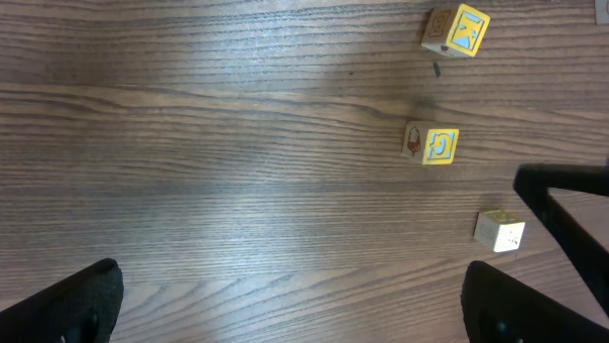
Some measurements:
### am i left of the yellow-faced block at pixel (431, 140)
(A) Yes (B) No
A

### Range to the yellow-faced block at pixel (431, 140)?
(A) 3.3 cm (B) 26.1 cm (C) 13.1 cm (D) 6.6 cm
B

